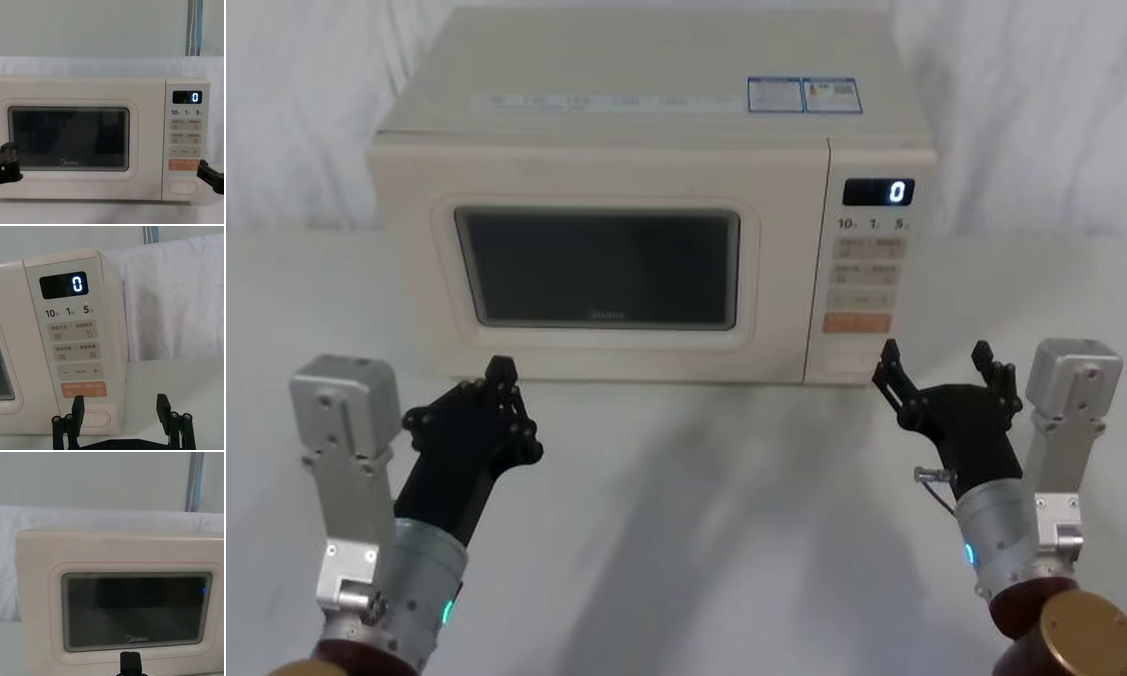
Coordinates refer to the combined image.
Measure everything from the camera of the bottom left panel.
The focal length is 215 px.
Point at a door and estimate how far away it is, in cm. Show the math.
Pixel: (132, 608)
Edge pixels: (62, 612), (206, 611)
Apparent size = √((206 − 62)² + (612 − 611)²) = 144 px
True size ≈ 22.7 cm
Distance from the camera = focal length × true size ÷ apparent size = 215 × 22.7 ÷ 144 = 33.9 cm
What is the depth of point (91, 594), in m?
0.30
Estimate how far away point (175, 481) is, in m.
0.86
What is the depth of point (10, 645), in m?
0.47
